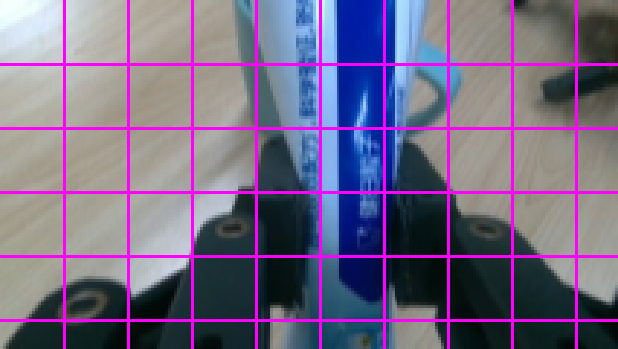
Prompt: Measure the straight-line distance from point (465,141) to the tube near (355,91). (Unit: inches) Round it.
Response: ~9 inches

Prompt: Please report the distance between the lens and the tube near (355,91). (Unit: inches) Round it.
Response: ~3 inches

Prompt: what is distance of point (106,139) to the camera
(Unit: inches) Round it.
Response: ~9 inches

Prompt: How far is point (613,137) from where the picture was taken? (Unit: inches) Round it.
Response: ~11 inches

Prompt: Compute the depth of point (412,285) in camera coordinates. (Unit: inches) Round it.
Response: ~3 inches

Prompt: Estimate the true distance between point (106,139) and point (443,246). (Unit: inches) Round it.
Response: ~9 inches

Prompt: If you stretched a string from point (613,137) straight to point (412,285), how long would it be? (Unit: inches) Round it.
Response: ~12 inches

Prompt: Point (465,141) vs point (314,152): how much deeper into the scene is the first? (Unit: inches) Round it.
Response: ~8 inches

